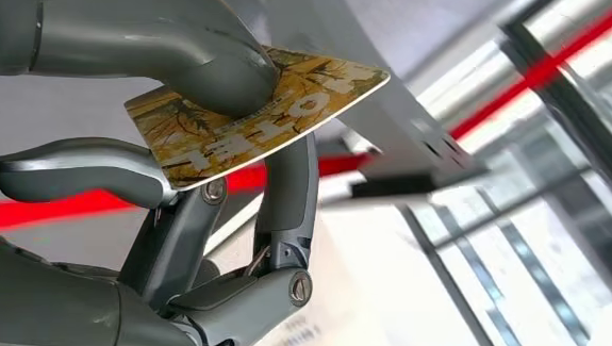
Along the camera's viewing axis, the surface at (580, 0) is 323.9 cm out.
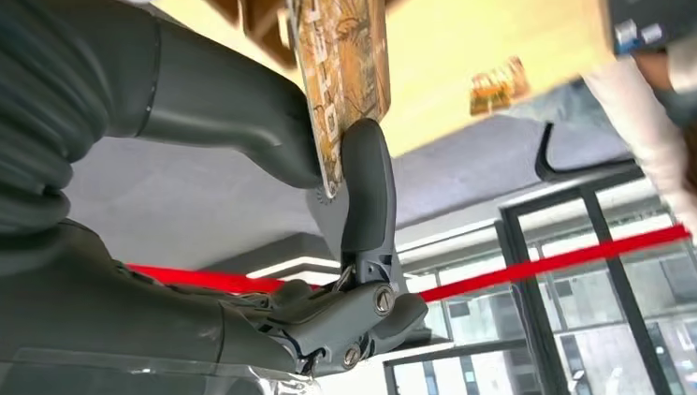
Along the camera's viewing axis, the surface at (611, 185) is 322.1 cm out.
